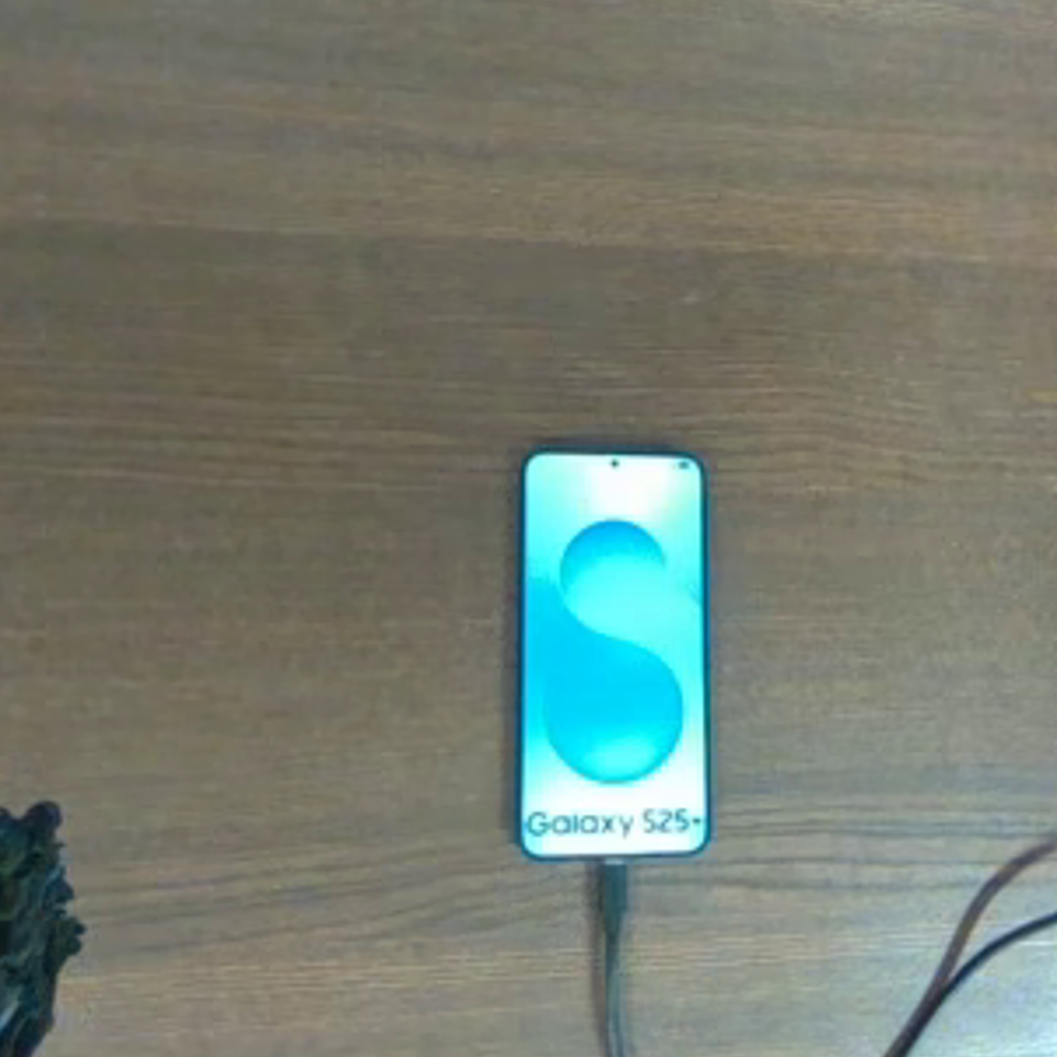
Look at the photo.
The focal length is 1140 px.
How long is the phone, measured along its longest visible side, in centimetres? Approx. 15.7 cm
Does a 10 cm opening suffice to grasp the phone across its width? Yes
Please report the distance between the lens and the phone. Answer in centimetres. Approx. 44.1 cm
